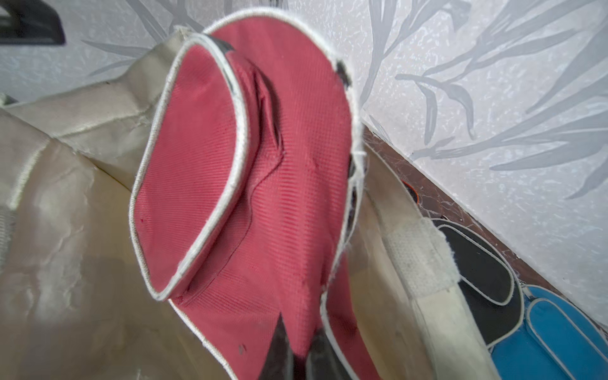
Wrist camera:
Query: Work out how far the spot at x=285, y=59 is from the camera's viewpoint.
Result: 8.1 cm.
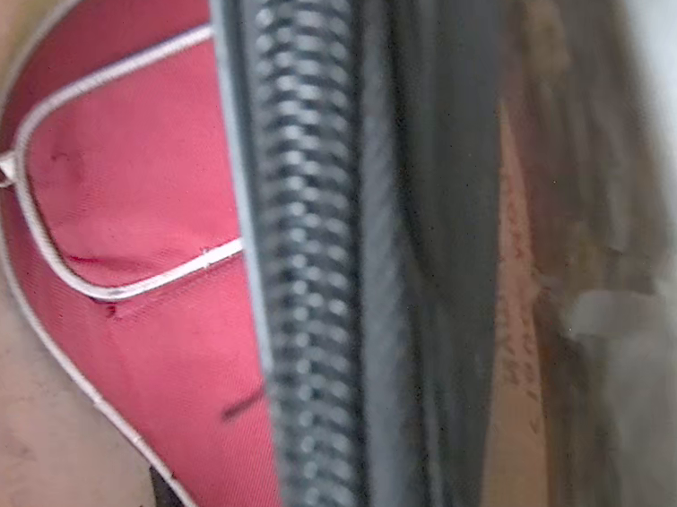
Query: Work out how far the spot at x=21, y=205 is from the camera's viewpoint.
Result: 24.9 cm.
